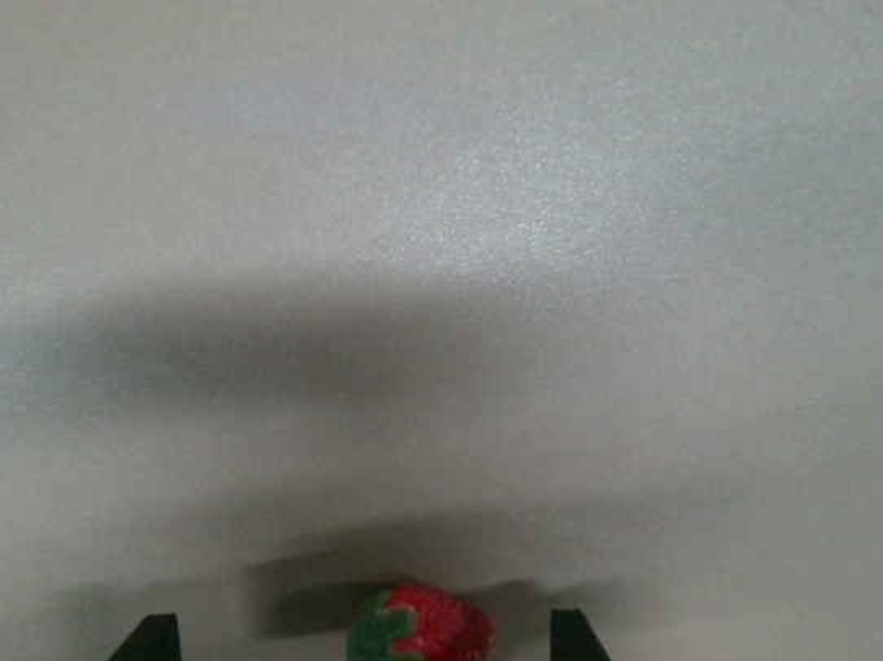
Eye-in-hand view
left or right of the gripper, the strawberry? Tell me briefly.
I'm going with right.

